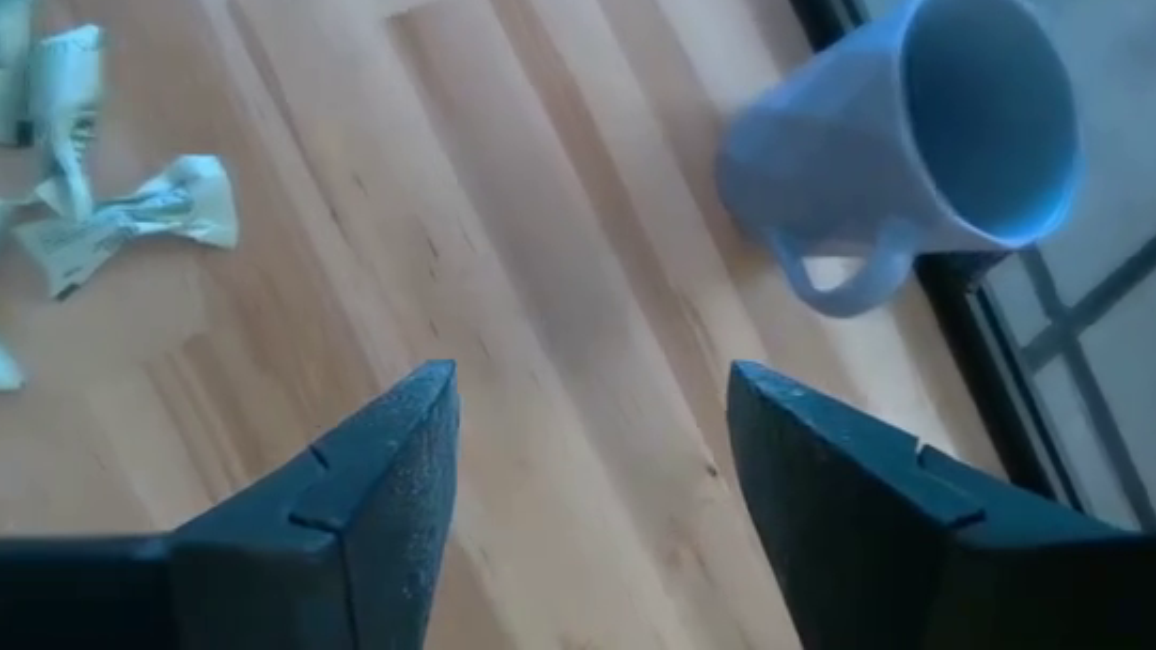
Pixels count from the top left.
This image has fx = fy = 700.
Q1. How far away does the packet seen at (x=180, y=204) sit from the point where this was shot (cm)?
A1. 20.5

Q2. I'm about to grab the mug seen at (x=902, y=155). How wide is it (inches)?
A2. 3.0

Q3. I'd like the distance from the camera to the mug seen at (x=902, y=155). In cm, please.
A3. 20.2

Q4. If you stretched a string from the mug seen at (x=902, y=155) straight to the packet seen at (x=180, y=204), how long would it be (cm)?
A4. 21.4

